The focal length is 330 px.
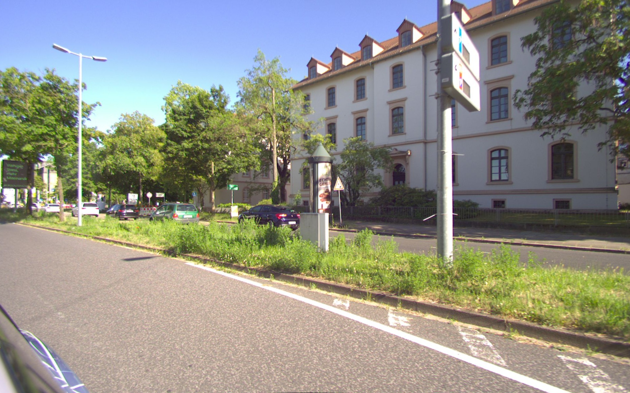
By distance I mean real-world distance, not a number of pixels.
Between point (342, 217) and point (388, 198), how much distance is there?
3.78m

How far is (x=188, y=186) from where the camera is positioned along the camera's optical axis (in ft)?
112

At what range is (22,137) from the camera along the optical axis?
911 inches

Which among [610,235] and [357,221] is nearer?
[610,235]

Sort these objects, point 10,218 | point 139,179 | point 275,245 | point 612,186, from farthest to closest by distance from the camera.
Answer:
point 139,179, point 10,218, point 612,186, point 275,245

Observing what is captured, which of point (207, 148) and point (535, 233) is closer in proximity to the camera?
point (535, 233)

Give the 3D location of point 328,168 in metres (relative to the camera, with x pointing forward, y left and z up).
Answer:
(21.51, -1.22, 1.70)

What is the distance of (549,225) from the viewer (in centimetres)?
1570

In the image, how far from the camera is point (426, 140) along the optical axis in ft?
84.9

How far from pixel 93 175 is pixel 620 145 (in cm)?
7010

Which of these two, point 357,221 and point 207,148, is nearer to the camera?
point 357,221

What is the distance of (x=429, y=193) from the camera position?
21.3 meters

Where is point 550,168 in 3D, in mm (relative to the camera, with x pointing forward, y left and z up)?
(20429, -15010, 1640)

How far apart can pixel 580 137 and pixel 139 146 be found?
52.1 m

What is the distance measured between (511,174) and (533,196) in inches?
261

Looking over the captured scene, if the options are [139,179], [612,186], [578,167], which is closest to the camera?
[612,186]

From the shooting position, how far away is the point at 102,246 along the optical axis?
1090 cm

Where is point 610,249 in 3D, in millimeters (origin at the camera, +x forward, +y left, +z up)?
(10901, -10006, -1761)

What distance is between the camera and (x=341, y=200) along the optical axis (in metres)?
25.4

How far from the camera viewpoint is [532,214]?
61.6ft

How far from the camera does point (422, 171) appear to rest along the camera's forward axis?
25.6 m

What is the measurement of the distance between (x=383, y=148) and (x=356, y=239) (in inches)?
827

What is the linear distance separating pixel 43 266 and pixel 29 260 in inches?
57.6
